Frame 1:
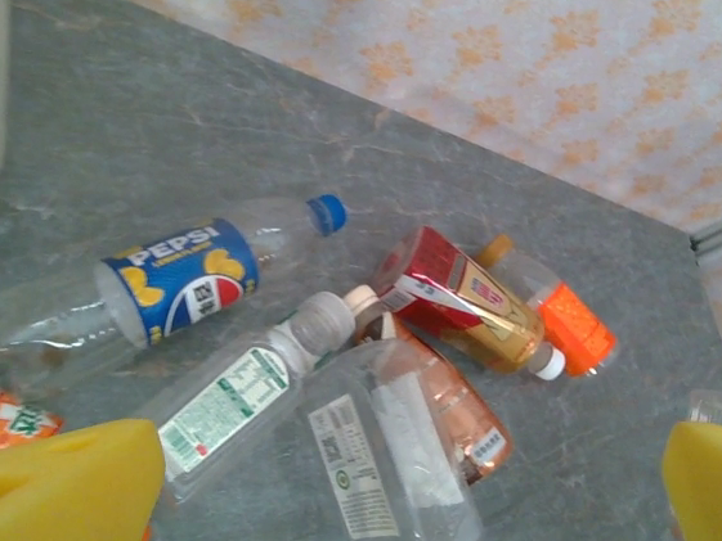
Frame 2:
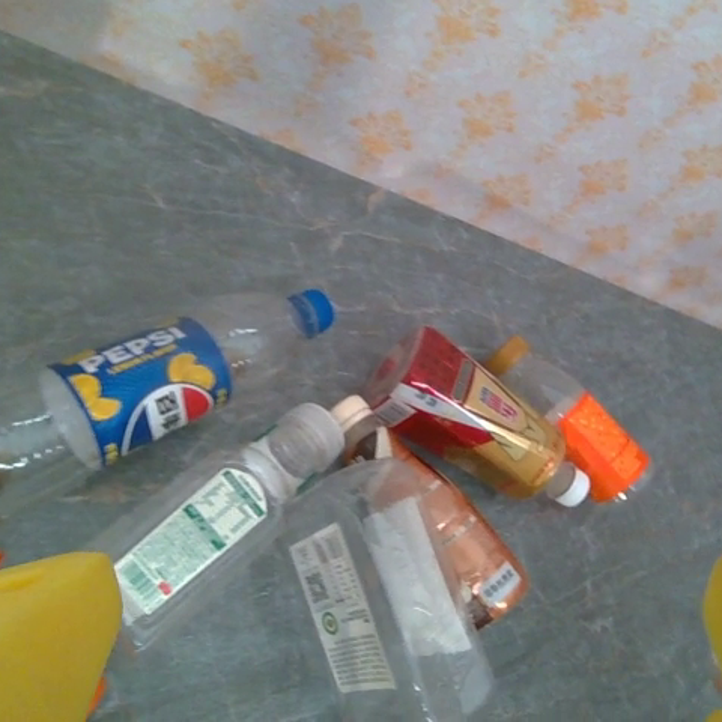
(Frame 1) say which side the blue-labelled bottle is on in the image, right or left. left
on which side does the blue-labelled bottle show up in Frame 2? left
